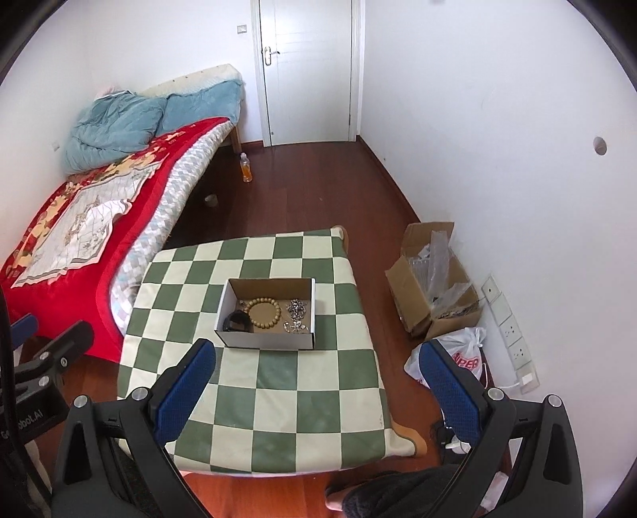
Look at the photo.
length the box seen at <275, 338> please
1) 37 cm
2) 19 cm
2
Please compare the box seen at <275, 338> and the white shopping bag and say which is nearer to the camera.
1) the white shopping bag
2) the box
2
